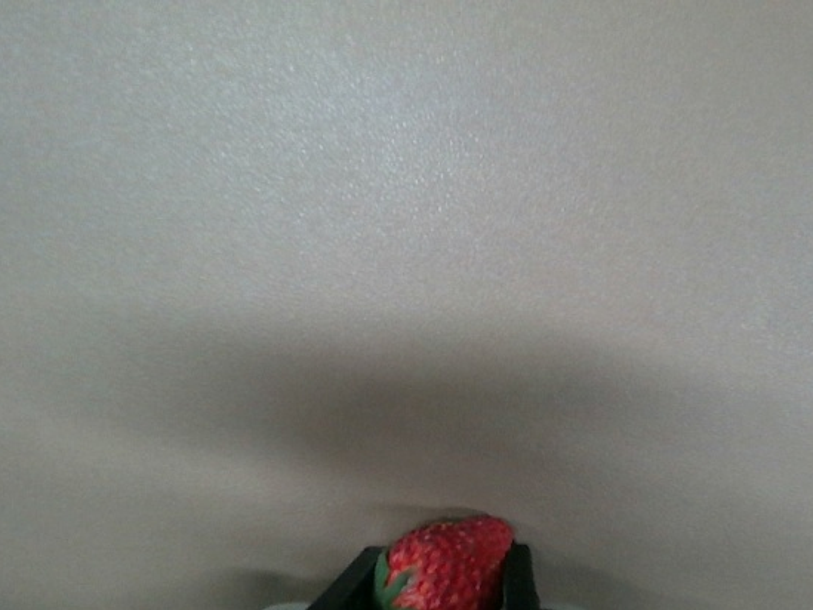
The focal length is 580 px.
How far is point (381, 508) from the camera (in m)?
0.146
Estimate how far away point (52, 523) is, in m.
0.138
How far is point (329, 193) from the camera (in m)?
0.133
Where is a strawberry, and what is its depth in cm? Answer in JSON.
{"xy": [439, 592], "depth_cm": 13.1}
